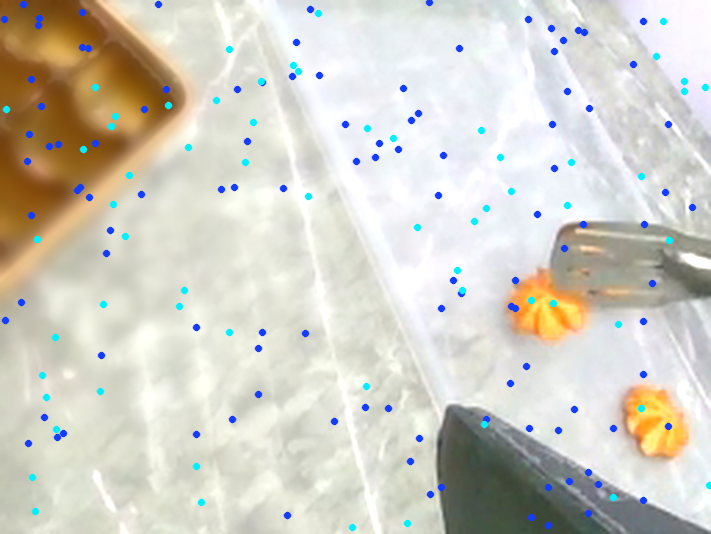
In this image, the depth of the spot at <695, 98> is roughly 89.3 centimetres.
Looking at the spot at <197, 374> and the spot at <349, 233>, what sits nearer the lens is the spot at <197, 374>.
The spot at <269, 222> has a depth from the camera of 54.5 centimetres.
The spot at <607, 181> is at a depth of 74.4 centimetres.
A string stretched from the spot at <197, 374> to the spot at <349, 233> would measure 13.8 centimetres.
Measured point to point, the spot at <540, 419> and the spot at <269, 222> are 17.7 centimetres apart.
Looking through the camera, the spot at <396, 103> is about 65.5 centimetres away.
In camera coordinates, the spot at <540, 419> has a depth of 58.7 centimetres.
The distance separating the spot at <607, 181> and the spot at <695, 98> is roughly 19.3 centimetres.
